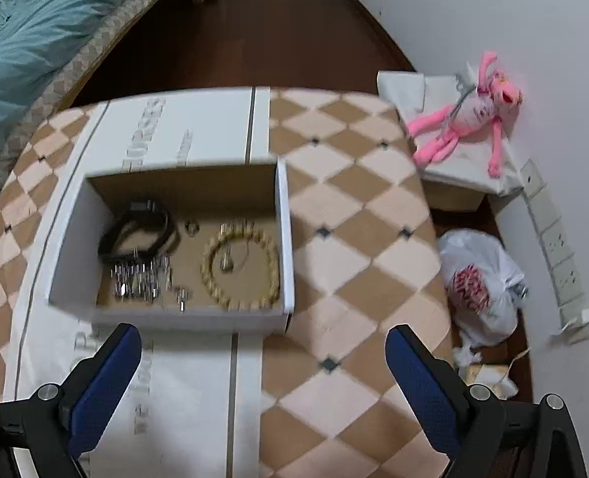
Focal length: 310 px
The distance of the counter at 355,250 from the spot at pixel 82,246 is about 24.4 cm.
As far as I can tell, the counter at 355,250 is 27.9 cm from the camera.
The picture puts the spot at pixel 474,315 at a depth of 58.8 cm.
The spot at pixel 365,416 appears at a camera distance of 21.0 cm.
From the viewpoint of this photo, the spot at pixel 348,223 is 29.3 cm away.
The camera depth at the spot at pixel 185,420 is 19.9 cm.
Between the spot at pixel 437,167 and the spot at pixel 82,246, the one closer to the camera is the spot at pixel 82,246.
